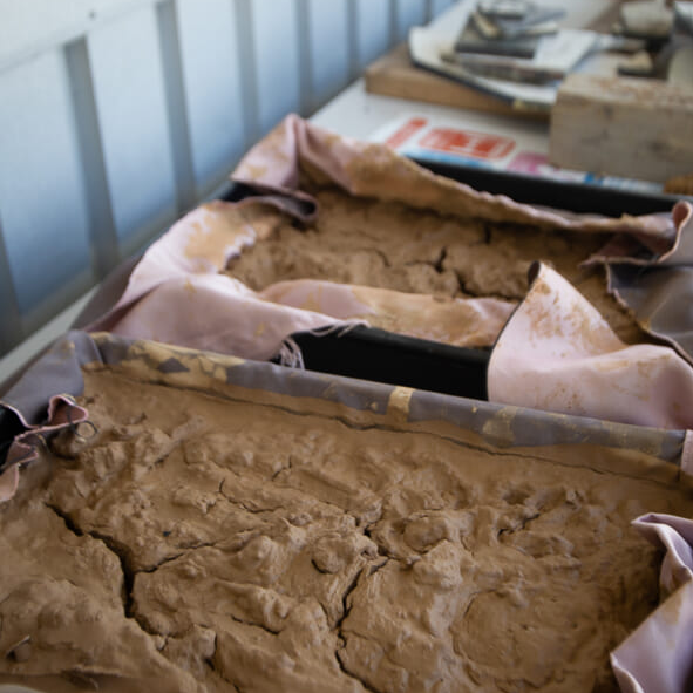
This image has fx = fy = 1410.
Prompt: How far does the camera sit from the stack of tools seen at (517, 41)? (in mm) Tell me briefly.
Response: The depth of the stack of tools seen at (517, 41) is 1502 millimetres.

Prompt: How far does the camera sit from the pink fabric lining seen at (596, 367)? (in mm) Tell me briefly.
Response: The depth of the pink fabric lining seen at (596, 367) is 1003 millimetres.

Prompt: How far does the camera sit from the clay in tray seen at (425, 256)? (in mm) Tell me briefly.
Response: The depth of the clay in tray seen at (425, 256) is 1204 millimetres.

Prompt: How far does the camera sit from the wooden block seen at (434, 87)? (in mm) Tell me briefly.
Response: The depth of the wooden block seen at (434, 87) is 1519 millimetres.

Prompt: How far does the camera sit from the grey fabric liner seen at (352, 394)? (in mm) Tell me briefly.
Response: The depth of the grey fabric liner seen at (352, 394) is 986 millimetres.

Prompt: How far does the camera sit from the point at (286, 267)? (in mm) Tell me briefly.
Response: The depth of the point at (286, 267) is 1191 millimetres.

